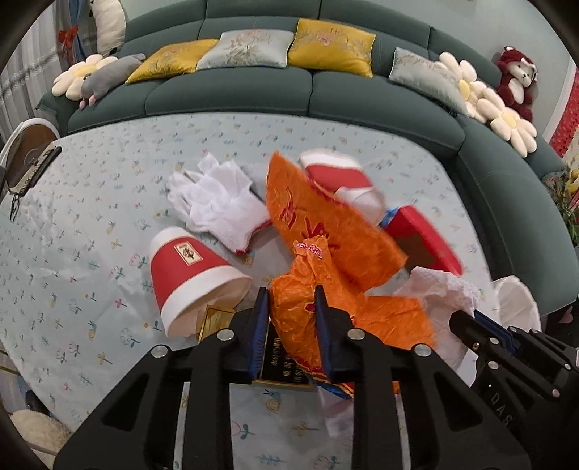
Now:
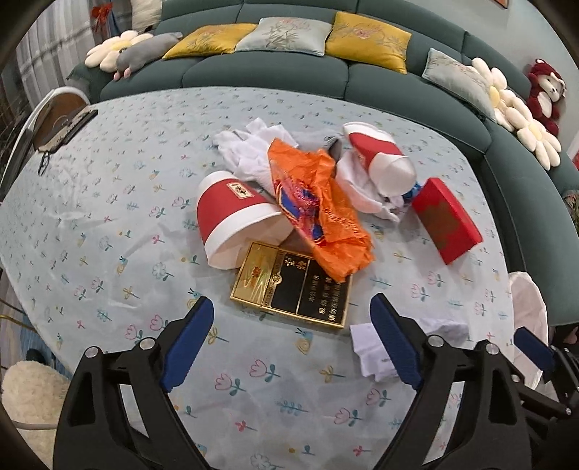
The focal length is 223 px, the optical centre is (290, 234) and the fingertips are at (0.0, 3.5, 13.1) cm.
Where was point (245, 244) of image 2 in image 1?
[202, 307]
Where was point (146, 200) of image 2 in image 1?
[105, 258]
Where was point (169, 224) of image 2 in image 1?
[129, 286]
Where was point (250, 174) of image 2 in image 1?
[202, 224]
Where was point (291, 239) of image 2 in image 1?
[247, 297]
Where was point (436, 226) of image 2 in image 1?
[411, 258]
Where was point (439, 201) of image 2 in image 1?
[411, 233]
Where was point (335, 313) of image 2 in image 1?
[300, 374]
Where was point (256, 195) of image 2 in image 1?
[205, 256]
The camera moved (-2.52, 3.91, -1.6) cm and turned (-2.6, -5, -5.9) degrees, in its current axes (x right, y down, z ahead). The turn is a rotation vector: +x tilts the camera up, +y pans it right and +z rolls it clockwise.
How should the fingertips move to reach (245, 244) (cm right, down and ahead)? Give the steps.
Match in image 1: (202, 307)
Lens distortion: too large to triangulate
Estimated depth ≈ 18.8 cm
Right of the camera = (x - centre x) × depth / focal length = (245 - 290) × 18.8 / 223 = -3.8 cm
Down from the camera = (y - centre y) × depth / focal length = (244 - 234) × 18.8 / 223 = 0.8 cm
Offset = (right, down, depth) - fingertips = (-3.8, 0.8, 18.8) - (0.0, 3.5, 13.1) = (-3.8, -2.7, 5.7) cm
Is that point where the fingertips would close? no
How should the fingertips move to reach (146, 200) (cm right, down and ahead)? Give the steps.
Match in image 1: (105, 258)
Lens distortion: too large to triangulate
Estimated depth ≈ 23.0 cm
Right of the camera ≈ -17.7 cm
Down from the camera ≈ -4.2 cm
Offset = (right, down, depth) - fingertips = (-17.7, -4.2, 23.0) - (0.0, 3.5, 13.1) = (-17.7, -7.7, 9.9) cm
Is that point where the fingertips would close? no
